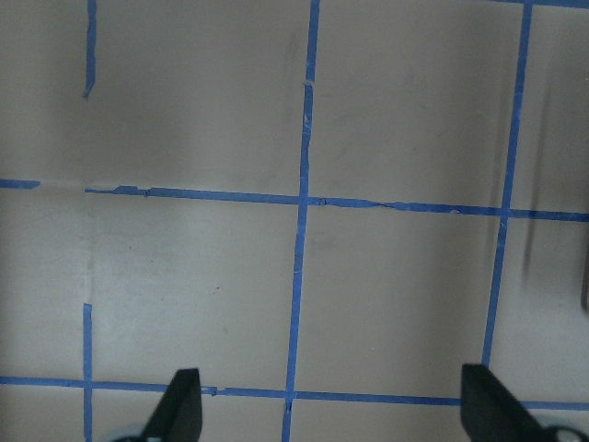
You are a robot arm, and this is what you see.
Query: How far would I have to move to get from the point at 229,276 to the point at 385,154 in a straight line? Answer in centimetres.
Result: ~23 centimetres
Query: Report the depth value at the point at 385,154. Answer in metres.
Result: I'd estimate 0.49 metres.
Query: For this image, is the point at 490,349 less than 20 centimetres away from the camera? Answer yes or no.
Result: no
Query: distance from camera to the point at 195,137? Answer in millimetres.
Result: The camera is 486 millimetres from the point at 195,137.
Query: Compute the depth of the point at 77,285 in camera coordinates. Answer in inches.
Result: The depth is 20 inches.
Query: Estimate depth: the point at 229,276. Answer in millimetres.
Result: About 508 millimetres from the camera.
